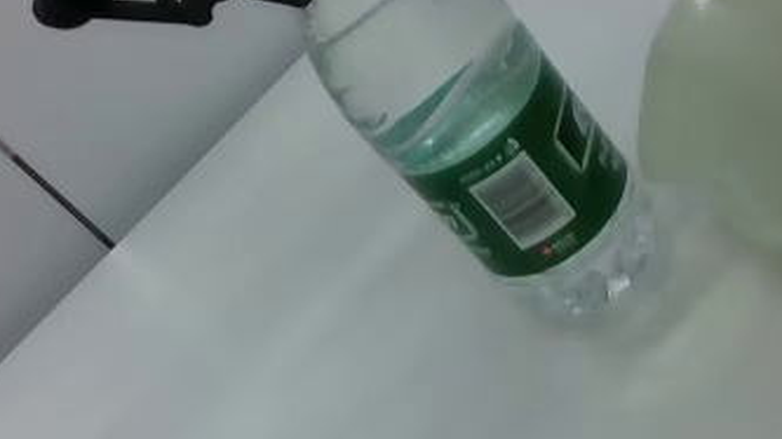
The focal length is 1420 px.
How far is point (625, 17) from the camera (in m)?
0.648
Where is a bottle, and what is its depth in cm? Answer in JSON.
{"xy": [419, 48], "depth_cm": 42.2}
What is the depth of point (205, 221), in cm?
79.1
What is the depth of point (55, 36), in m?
0.825
